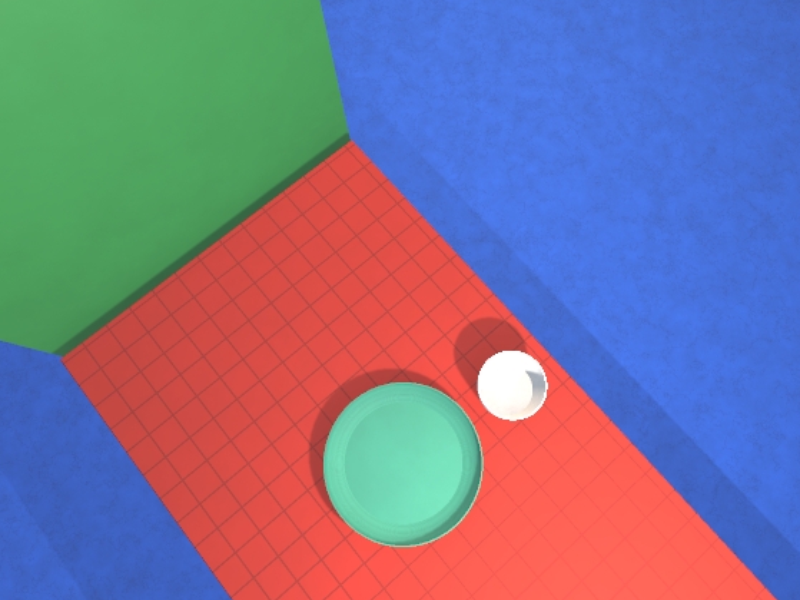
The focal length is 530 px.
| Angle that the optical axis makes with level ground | 74 degrees |
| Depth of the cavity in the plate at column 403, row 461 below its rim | 24 mm |
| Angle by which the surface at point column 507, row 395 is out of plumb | 90 degrees |
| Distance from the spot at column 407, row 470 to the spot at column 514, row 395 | 205 mm |
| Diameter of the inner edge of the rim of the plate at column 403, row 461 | 236 mm |
